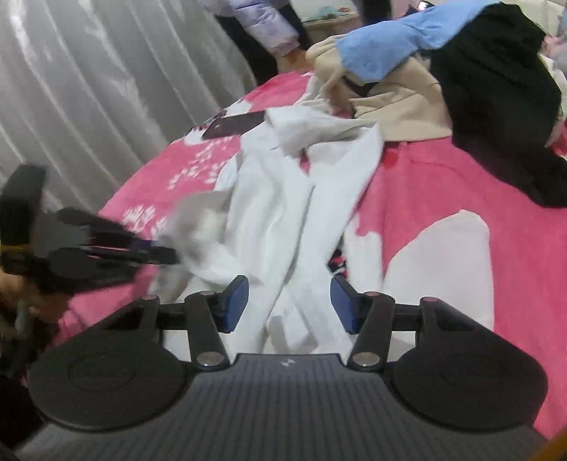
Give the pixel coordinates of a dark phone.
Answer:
(234, 125)

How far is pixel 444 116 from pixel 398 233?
0.213 meters

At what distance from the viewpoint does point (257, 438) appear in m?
0.037

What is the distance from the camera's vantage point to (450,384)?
0.148 feet

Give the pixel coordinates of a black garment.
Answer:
(496, 99)

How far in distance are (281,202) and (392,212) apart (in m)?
0.122

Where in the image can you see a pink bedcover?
(443,184)

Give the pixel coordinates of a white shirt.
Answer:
[284,199]

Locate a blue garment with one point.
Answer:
(383, 53)

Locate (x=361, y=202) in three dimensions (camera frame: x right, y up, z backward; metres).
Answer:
(0.074, 0.035, -0.261)

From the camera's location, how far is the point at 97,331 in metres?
0.060

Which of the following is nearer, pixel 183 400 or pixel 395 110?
pixel 183 400

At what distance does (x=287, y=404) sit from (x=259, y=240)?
9.10 inches

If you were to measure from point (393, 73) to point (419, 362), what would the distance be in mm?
388

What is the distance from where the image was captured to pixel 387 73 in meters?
0.307

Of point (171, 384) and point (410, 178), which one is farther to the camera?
point (410, 178)

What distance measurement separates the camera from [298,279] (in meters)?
0.232

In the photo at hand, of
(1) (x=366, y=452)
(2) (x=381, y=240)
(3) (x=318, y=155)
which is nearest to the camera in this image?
(1) (x=366, y=452)

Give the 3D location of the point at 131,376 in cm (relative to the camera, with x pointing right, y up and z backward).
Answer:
(-3.7, -3.2, -4.7)

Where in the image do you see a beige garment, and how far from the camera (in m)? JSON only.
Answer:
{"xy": [390, 106], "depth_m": 0.330}

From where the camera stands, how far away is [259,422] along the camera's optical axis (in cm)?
4.1

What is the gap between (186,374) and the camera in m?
0.053

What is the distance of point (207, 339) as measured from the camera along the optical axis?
6.8cm
